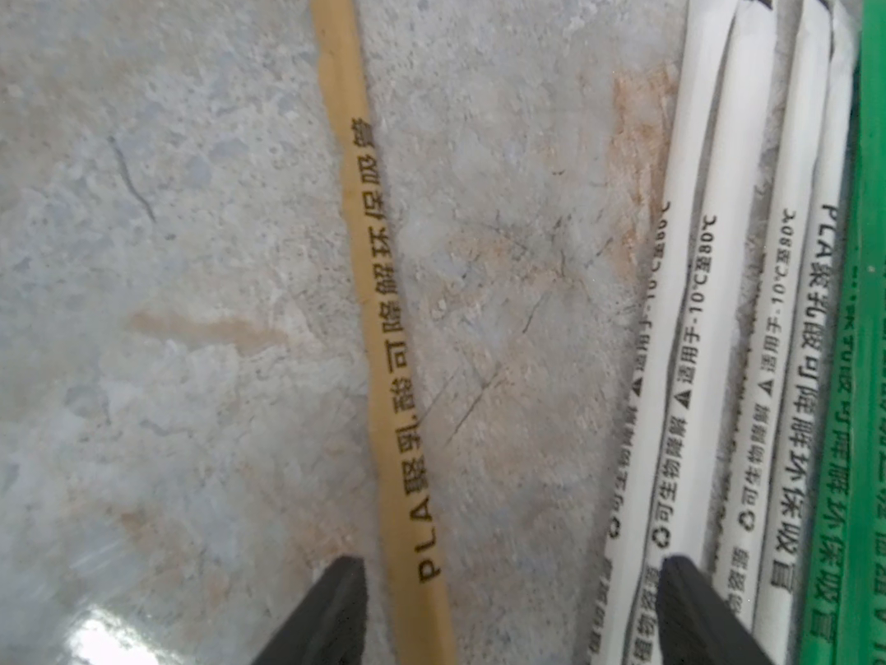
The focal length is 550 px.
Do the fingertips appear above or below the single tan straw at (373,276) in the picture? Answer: Below.
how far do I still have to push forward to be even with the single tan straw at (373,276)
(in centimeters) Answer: 4.0cm.
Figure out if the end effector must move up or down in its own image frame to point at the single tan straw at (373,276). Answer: Up.
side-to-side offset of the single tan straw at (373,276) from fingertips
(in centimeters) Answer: Left 3.0cm.
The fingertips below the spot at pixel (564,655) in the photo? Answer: No.
